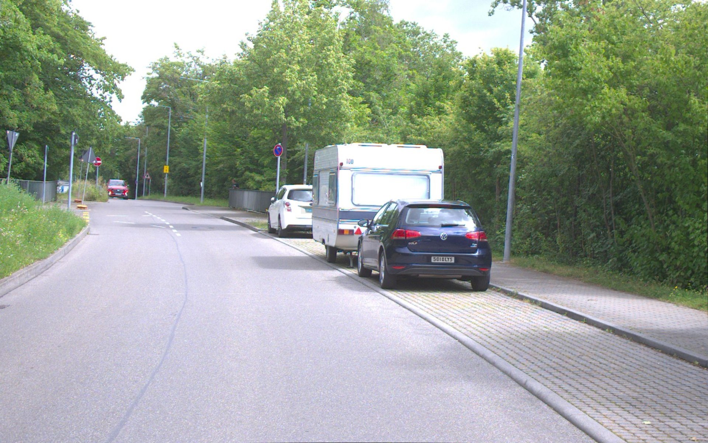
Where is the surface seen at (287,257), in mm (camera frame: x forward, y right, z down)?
(29335, -1495, 920)

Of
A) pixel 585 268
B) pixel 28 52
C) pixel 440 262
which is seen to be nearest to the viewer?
pixel 440 262

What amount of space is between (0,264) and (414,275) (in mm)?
6573

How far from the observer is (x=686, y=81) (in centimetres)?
2038

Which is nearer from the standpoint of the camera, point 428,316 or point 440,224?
point 428,316

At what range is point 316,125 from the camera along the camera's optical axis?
147 ft

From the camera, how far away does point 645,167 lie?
21.3m

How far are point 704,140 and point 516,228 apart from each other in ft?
39.1

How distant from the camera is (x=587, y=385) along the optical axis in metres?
10.5

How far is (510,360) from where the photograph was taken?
1189 centimetres

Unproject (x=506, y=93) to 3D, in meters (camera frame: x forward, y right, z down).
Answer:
(31.04, 3.81, -3.01)

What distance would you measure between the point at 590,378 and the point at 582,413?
1.88 metres

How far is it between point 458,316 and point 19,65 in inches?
1146

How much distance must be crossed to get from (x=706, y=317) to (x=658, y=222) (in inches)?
207

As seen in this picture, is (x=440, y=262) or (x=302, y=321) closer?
(x=302, y=321)

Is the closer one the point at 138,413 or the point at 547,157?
the point at 138,413

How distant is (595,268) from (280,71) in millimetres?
23196

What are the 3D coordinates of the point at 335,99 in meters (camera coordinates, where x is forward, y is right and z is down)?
(43.91, -0.56, -4.05)

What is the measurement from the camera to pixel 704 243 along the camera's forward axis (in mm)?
19906

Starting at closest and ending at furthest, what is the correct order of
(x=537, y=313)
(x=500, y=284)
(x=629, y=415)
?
(x=629, y=415), (x=537, y=313), (x=500, y=284)

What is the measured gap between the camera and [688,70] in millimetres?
19146

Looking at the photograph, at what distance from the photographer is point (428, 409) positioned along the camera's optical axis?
9354mm

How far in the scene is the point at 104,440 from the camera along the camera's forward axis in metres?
8.00
